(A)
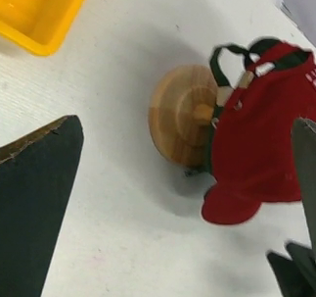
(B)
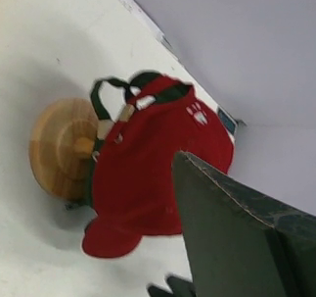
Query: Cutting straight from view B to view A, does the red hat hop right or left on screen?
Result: Right
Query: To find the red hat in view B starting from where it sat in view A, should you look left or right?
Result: Left
